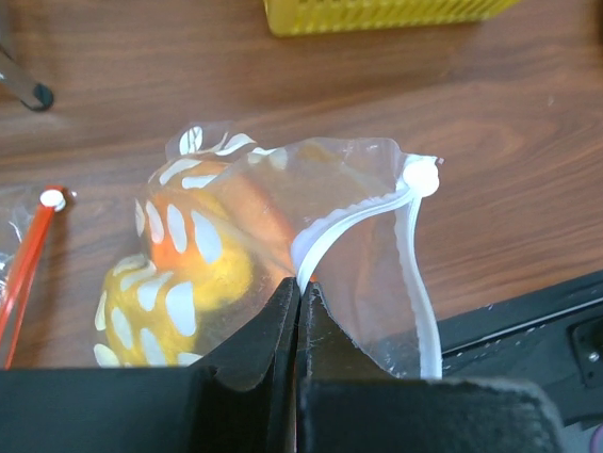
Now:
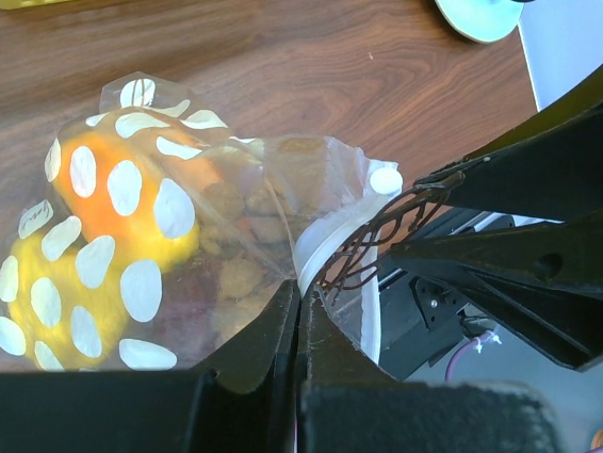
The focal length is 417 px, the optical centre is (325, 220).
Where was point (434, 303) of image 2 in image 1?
[594, 356]
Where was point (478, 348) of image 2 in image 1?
out of view
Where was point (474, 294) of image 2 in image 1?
moved
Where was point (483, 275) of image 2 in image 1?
out of view
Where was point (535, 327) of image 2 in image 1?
out of view
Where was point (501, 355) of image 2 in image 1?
out of view
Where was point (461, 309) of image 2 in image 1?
out of view
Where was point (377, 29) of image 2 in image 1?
[560, 78]
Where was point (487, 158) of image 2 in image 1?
moved
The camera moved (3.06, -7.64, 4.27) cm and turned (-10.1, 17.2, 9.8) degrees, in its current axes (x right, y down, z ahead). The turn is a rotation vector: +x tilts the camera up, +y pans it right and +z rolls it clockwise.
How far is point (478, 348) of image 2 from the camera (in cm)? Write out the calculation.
Match in image 1: out of view, so can't triangulate
Estimated depth ≈ 54.9 cm
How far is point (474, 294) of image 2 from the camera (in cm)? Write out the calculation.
Match in image 1: it moved, so can't triangulate
Estimated depth ≈ 16.0 cm
